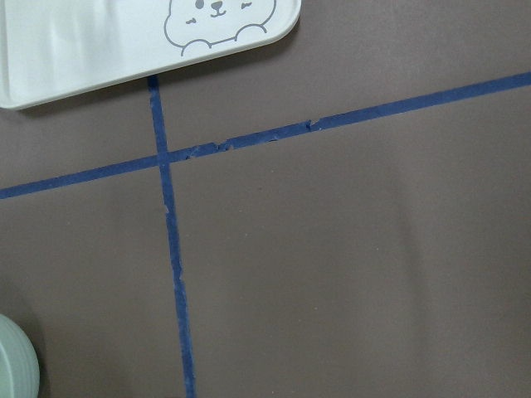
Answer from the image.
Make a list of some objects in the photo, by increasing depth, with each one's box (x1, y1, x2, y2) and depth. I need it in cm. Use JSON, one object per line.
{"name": "light green bowl", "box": [0, 314, 39, 398], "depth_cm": 29.5}
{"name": "white tray", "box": [0, 0, 301, 109], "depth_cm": 37.2}

